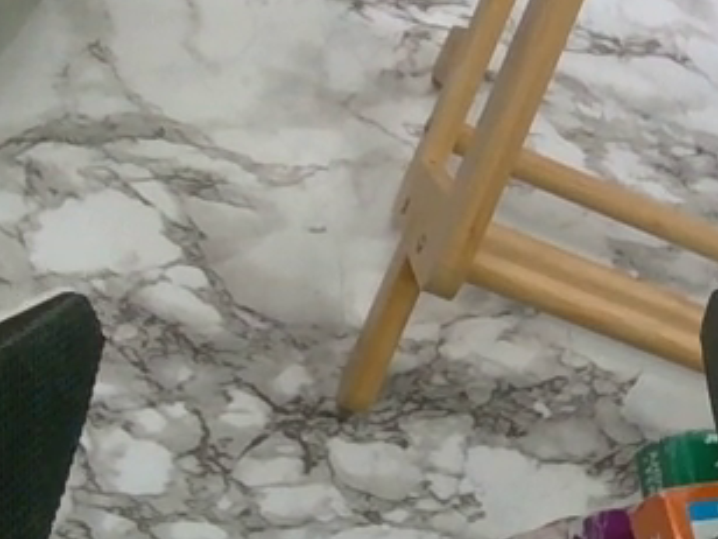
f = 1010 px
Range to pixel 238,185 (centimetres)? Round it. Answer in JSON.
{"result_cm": 46}
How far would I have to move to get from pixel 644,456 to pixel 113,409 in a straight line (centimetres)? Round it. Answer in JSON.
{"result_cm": 20}
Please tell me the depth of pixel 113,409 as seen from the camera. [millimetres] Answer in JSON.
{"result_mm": 397}
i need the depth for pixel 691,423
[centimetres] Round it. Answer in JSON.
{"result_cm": 47}
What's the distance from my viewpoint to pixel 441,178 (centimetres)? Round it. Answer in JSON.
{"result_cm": 39}
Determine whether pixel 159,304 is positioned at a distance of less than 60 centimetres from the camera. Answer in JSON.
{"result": true}
